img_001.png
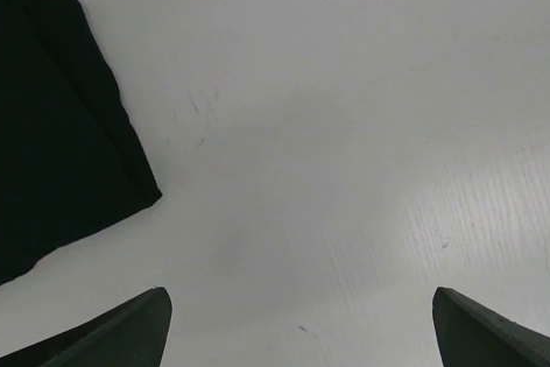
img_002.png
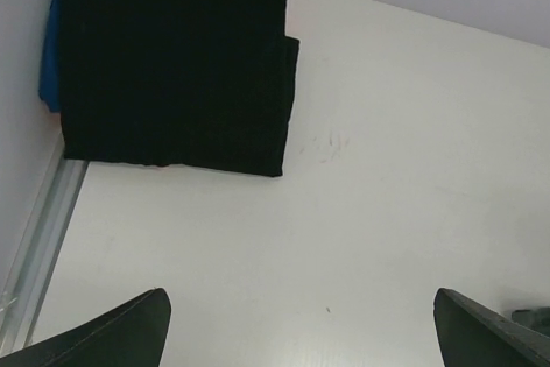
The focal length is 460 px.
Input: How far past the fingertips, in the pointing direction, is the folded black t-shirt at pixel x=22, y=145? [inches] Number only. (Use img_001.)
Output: 7.6
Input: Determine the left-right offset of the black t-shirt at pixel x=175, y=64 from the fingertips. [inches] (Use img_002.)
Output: left 5.3
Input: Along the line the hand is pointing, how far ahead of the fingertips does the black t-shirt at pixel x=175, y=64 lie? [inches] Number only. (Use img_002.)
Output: 14.6
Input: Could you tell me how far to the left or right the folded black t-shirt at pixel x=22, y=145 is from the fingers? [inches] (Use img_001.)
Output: left 8.3
